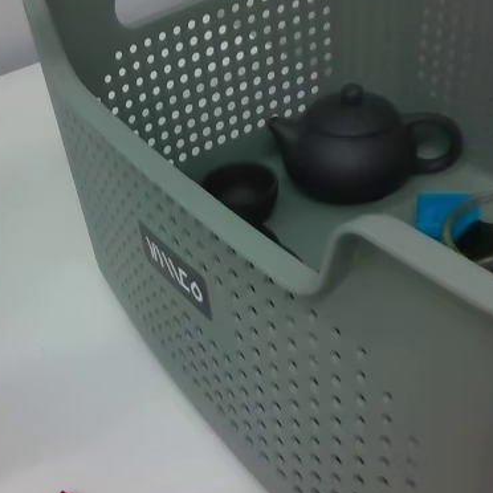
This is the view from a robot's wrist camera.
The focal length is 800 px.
Of the two sideways gaps around the dark teapot, is the gap to the left border the smaller one?
No
Would rotating the camera to the left push the dark teapot further from the centre of view?
Yes
